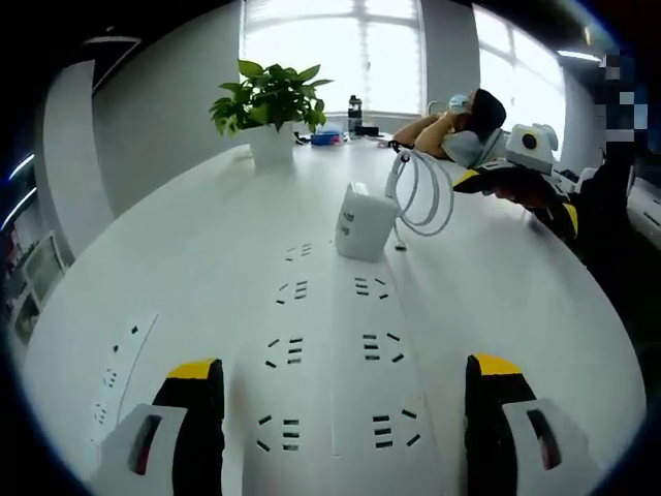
- Determine the vector, in mm, from the camera's origin to the potted plant, with components along x right, y down, z forward.
= (-171, -435, 451)
